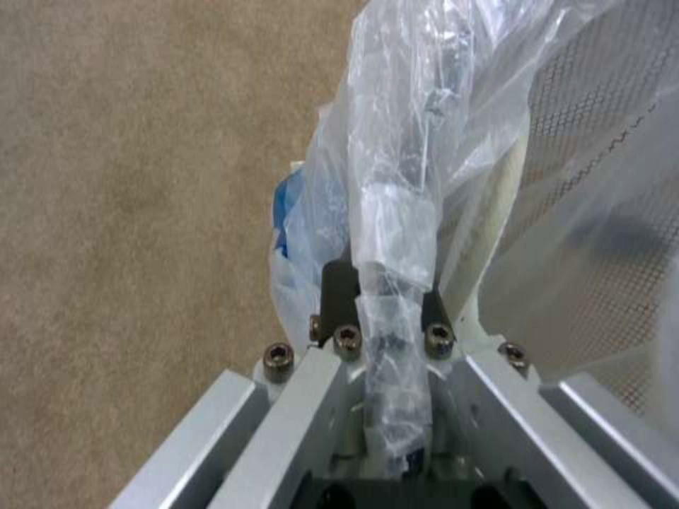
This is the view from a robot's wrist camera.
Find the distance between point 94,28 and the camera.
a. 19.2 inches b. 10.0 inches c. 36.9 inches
a
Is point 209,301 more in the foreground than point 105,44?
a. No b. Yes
b
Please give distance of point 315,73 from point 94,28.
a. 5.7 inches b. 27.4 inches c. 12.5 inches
c
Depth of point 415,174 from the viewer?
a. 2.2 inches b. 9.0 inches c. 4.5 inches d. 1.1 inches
c
